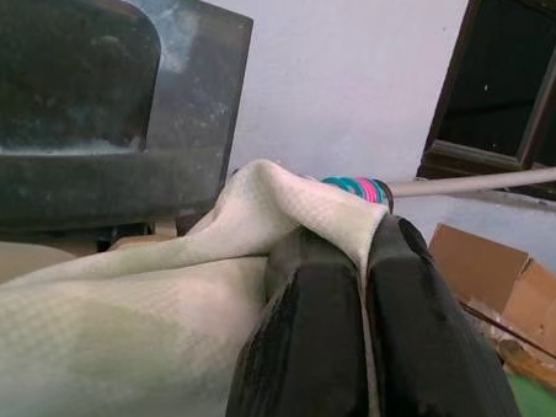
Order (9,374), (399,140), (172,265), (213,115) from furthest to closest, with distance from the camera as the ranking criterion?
(399,140)
(213,115)
(172,265)
(9,374)

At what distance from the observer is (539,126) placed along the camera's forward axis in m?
1.017

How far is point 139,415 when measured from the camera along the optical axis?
0.240 ft

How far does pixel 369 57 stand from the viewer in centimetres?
72.5

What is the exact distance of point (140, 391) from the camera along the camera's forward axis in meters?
0.073

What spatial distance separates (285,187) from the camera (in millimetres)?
87

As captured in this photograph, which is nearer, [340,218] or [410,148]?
[340,218]

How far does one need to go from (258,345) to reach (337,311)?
1.1 cm

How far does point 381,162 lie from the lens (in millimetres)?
809

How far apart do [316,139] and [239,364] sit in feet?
2.241

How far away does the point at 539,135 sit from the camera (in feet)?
3.364

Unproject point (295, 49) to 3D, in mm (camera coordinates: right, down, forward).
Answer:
(24, -213, 668)

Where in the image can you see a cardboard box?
(529, 299)

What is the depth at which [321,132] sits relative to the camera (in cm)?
73.4

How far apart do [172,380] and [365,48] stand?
0.707 metres

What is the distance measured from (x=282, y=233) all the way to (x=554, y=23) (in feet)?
3.489

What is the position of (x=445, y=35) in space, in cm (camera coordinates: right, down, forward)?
(26.6, -27.5, 77.3)

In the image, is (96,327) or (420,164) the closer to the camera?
(96,327)
